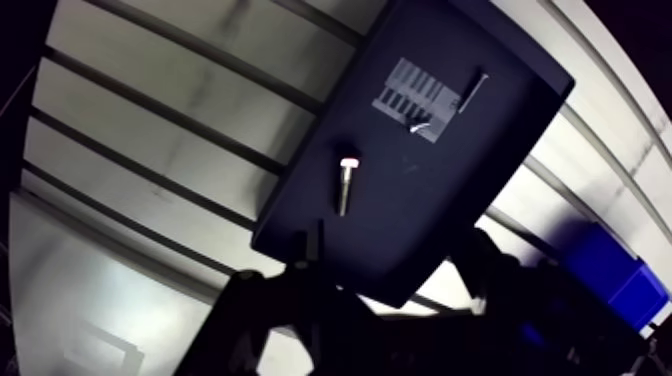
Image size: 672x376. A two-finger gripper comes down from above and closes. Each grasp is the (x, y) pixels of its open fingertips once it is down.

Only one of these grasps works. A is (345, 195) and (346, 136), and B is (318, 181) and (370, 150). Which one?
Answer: B

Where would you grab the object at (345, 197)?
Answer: [[319, 180], [368, 184]]

